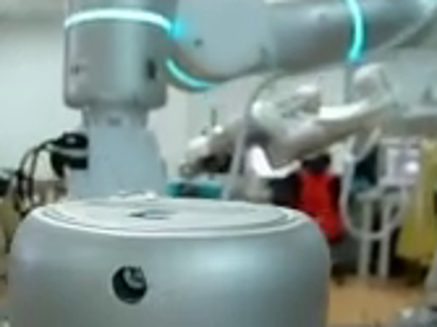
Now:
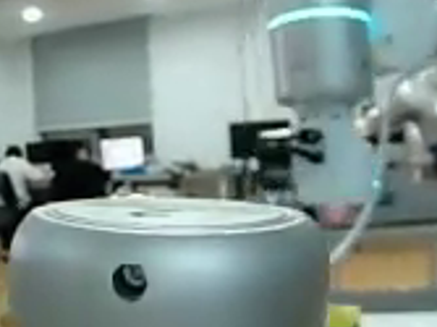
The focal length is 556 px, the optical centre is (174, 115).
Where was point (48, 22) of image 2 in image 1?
out of view
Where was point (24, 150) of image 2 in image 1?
out of view
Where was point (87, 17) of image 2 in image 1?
out of view
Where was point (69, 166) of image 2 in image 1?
out of view
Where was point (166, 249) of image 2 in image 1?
moved
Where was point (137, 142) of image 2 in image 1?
out of view
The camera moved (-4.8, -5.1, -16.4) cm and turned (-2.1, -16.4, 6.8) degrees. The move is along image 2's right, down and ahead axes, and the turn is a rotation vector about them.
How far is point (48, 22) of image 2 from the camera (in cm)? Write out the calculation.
Match in image 1: out of view, so can't triangulate
Estimated depth ≈ 566.7 cm
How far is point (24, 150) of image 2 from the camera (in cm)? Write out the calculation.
Match in image 1: out of view, so can't triangulate
Estimated depth ≈ 575.1 cm
